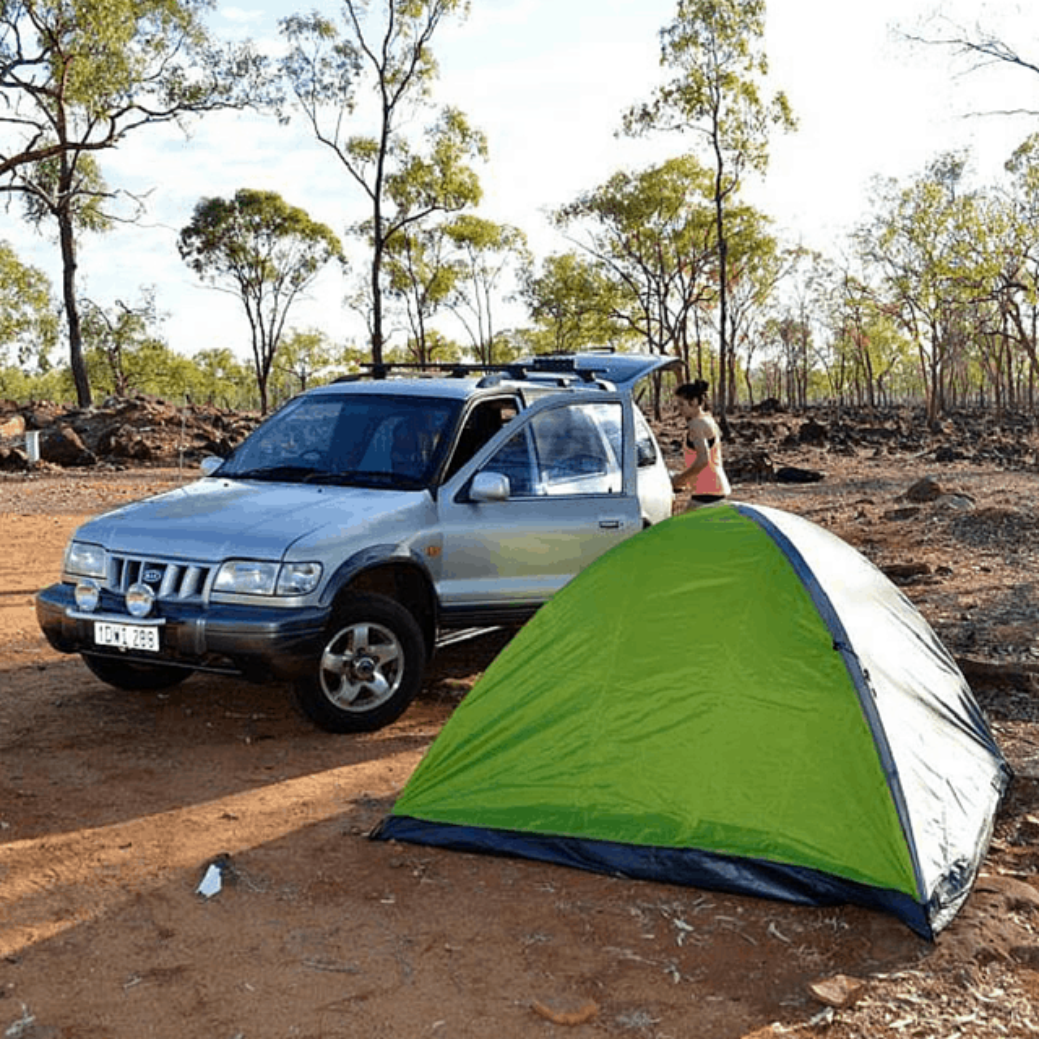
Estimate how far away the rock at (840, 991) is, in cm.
369.5
